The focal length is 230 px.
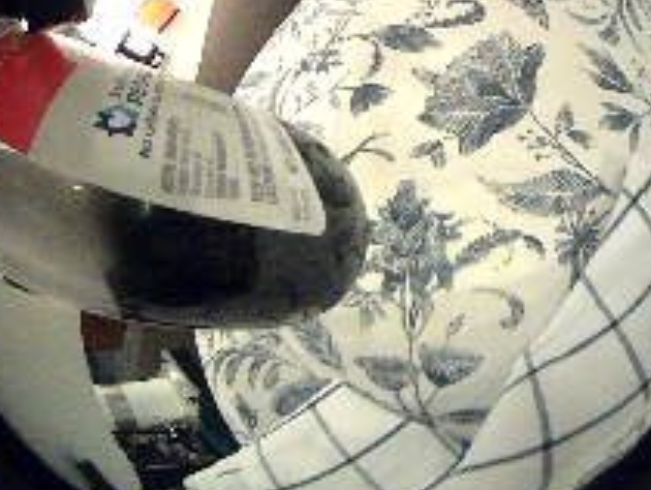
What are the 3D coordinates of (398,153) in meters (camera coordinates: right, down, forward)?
(0.057, -0.067, 0.163)

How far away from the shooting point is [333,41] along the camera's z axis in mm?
181

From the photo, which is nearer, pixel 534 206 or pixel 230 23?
pixel 534 206

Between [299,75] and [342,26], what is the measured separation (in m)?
0.077

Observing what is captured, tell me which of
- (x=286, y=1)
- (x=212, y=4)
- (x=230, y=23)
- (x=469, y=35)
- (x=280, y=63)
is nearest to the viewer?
(x=469, y=35)

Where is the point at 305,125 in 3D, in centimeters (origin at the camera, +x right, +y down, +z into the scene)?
(-2.1, -11.2, 20.3)

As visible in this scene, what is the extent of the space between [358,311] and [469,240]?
0.095m

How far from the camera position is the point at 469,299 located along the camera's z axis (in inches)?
5.74

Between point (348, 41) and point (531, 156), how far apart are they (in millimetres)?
203

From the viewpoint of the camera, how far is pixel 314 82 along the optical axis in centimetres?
19.7

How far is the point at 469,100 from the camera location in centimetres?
13.2

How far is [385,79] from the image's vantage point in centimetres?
16.2

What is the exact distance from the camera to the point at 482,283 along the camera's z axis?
0.464 feet

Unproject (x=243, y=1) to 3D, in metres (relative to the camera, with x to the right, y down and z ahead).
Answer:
(-0.967, -2.452, 1.462)

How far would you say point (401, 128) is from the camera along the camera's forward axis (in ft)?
0.526

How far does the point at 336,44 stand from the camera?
7.09 inches

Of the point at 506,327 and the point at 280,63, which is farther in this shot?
the point at 280,63

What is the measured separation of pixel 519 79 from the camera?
11.0 centimetres

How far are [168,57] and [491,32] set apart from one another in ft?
12.610

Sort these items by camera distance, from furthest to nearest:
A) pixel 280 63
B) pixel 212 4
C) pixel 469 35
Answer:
pixel 212 4 → pixel 280 63 → pixel 469 35

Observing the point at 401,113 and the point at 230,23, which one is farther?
the point at 230,23

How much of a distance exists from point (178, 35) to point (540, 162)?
4.154 metres

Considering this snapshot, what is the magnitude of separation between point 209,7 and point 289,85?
378.3 cm
